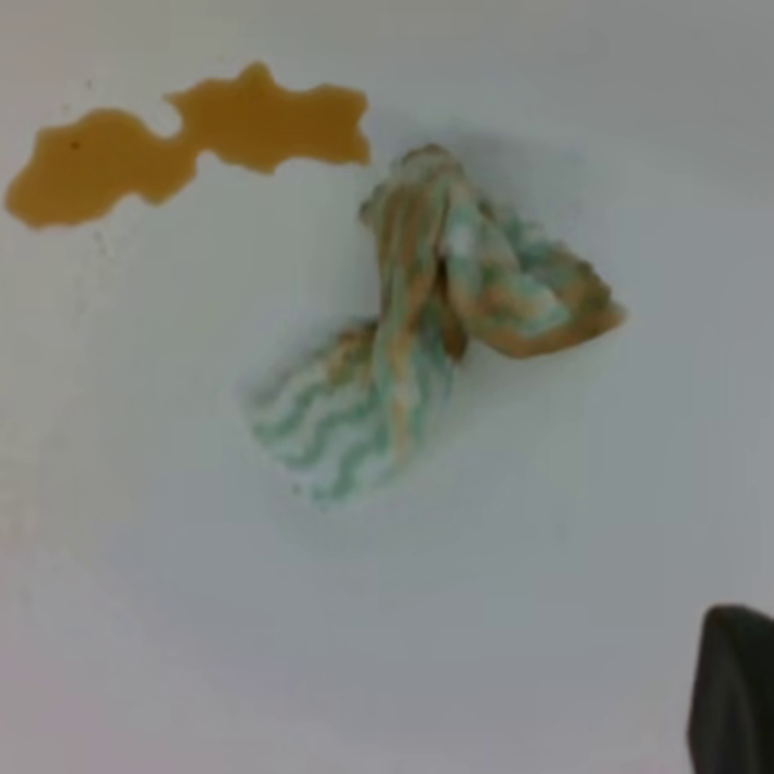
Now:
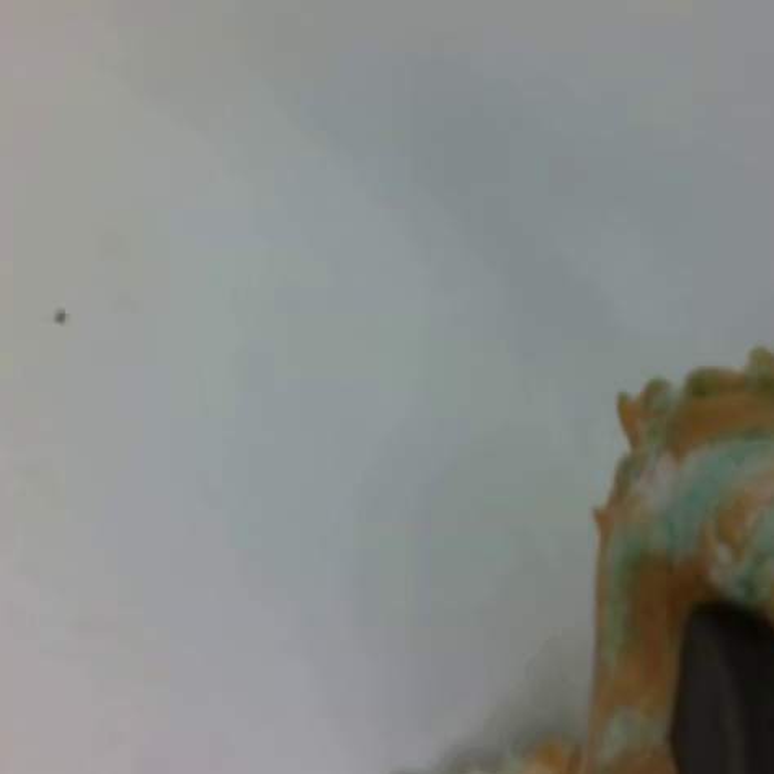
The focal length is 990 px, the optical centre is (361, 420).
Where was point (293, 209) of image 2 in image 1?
[257, 27]
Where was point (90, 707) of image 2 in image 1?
[190, 312]
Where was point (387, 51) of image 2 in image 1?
out of view
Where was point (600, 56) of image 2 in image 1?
out of view
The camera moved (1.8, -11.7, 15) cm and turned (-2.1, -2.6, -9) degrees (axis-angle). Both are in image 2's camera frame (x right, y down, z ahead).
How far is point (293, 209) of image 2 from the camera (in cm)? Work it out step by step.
Same point in image 1: (257, 27)
Lens distortion: small
Corrected for the turn = (257, 27) rotated by (2.1, 2.6, 9) degrees = (367, -23)
Parallax in y = -23 − 209 = -232 px
Pixels from centre = -23 − 420 = -443 px
Depth = (focal length × move down − pixels from centre × move ahead) ÷ parallax = (990 × (-11.7) − (-443) × 15) ÷ (-232) = (-11583 − (-6645)) ÷ (-232) = -4938 ÷ (-232) = 21.3 cm
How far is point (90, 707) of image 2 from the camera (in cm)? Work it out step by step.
Same point in image 1: (190, 312)
Lens distortion: small
Corrected for the turn = (190, 312) rotated by (2.1, 2.6, 9) degrees = (257, 254)
Parallax in y = 254 − 707 = -453 px
Pixels from centre = 254 − 420 = -166 px
Depth = (focal length × move down − pixels from centre × move ahead) ÷ parallax = (990 × (-11.7) − (-166) × 15) ÷ (-453) = (-11583 − (-2490)) ÷ (-453) = -9093 ÷ (-453) = 20.1 cm
